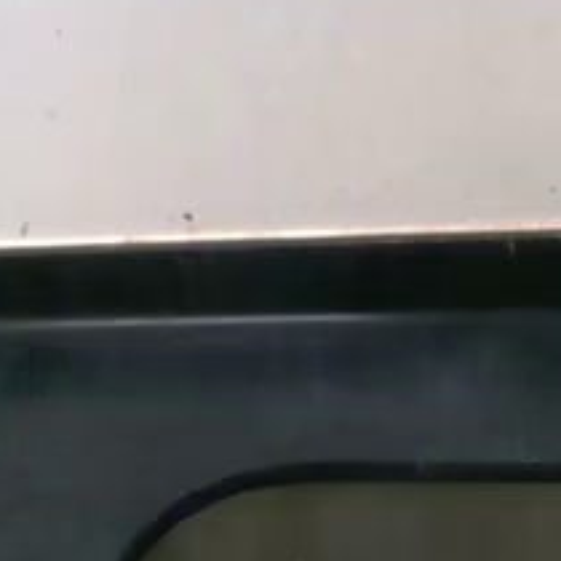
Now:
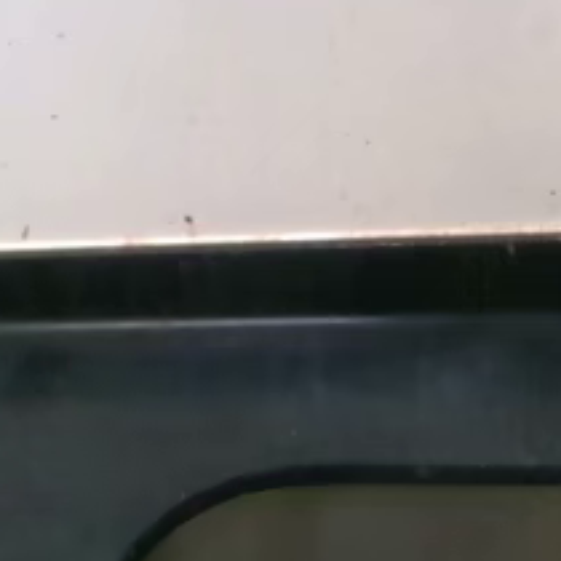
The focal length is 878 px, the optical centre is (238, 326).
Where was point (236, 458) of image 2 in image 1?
[235, 455]
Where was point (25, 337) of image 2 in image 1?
[24, 335]
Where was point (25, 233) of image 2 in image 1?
[24, 231]
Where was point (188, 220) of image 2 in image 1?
[187, 217]
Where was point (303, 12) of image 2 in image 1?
[302, 8]
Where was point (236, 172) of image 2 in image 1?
[235, 169]
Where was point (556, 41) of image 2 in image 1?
[557, 38]
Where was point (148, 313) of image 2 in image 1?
[147, 311]
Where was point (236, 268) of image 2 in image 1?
[235, 266]
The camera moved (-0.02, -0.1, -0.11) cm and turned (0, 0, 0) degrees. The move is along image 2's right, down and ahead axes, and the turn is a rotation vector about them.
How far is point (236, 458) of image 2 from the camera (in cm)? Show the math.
Same point in image 1: (235, 455)
Lens distortion: small
Without the rotation = (235, 455) rotated by (0, 0, 0) degrees = (235, 455)
Parallax in y = 455 − 458 = -3 px, too small to triangulate
Estimated depth ≈ 39.0 cm
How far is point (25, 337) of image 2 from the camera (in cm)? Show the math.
Same point in image 1: (24, 335)
Lens distortion: small
Without the rotation = (24, 335) rotated by (0, 0, 0) degrees = (24, 335)
Parallax in y = 335 − 337 = -2 px, too small to triangulate
Estimated depth ≈ 51.0 cm
